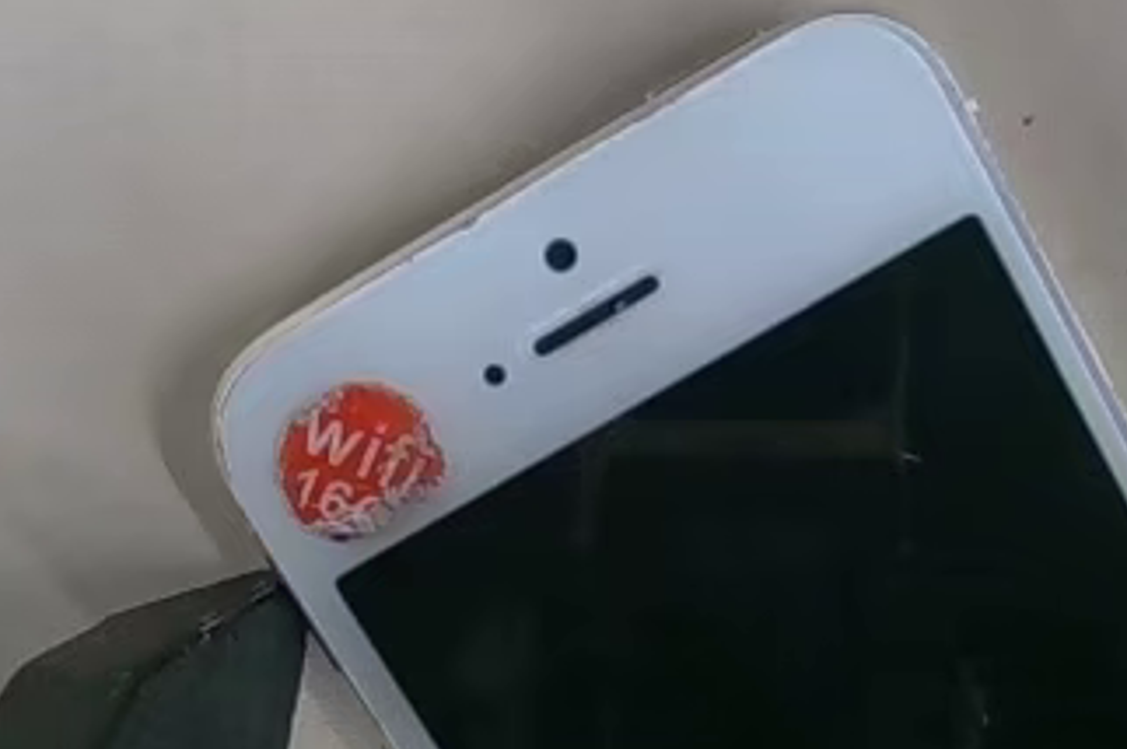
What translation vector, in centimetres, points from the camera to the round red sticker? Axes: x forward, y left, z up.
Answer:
9.5, 2.1, 0.5
